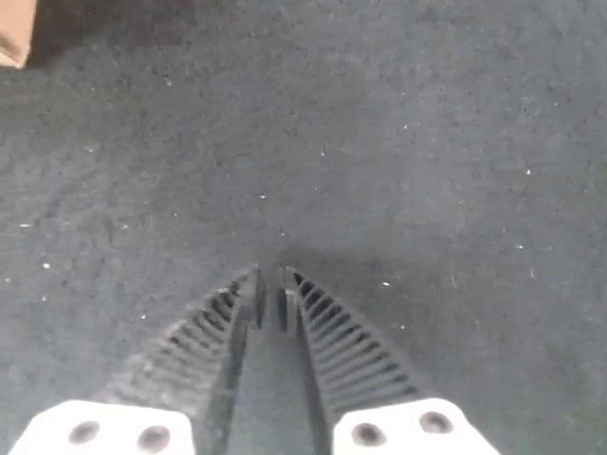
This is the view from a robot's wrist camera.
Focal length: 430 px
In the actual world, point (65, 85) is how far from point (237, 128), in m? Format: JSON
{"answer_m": 0.056}
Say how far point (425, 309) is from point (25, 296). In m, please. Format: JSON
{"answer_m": 0.127}
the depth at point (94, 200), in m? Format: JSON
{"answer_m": 0.137}
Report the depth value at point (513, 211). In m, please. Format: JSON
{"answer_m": 0.145}
